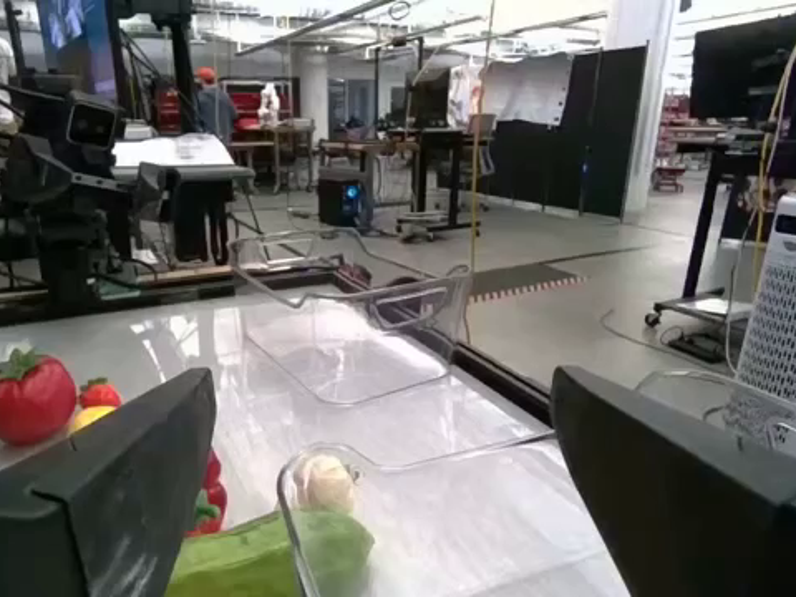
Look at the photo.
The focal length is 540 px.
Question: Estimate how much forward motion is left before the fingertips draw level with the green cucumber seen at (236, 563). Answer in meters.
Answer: In the pointing direction, the distance still to close between the jaws and the green cucumber seen at (236, 563) is 0.107 m.

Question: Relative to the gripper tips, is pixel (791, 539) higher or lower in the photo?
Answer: Pixel (791, 539) is lower in the photo.

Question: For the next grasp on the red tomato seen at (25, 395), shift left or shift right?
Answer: To line up with the red tomato seen at (25, 395), the gripper must shift left.

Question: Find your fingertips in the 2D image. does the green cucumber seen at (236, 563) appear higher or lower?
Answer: The green cucumber seen at (236, 563) is lower in the 2D image.

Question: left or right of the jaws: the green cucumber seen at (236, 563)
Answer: To grasp the green cucumber seen at (236, 563), the jaws have to slide left.

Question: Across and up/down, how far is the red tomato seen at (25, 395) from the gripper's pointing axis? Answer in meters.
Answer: The alignment correction needed for the red tomato seen at (25, 395) in the gripper's frame is 0.236 m left and 0.146 m down.

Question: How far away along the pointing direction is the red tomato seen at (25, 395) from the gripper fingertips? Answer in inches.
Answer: The along-axis distance from the fingertips to the red tomato seen at (25, 395) works out to 9.8 in.

